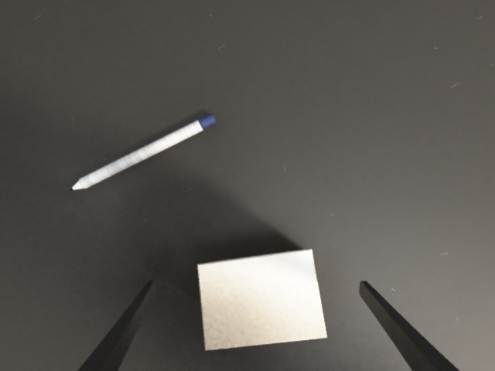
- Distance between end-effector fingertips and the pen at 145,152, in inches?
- about 5.7 inches
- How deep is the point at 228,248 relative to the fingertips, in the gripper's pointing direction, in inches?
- about 2.9 inches
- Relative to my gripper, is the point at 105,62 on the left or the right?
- left
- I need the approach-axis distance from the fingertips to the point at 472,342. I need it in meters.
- about 0.030 meters
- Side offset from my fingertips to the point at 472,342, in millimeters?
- right by 139 millimeters
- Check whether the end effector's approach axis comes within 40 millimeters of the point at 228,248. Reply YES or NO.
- YES
